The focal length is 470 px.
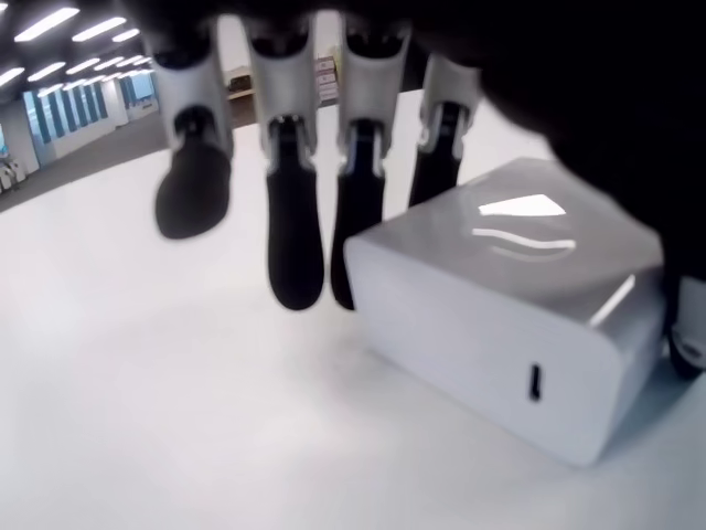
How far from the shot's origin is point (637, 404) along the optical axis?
60 mm

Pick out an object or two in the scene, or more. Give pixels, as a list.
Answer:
- small white block-shaped plastic charger [519,343]

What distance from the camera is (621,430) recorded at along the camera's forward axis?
0.189 feet
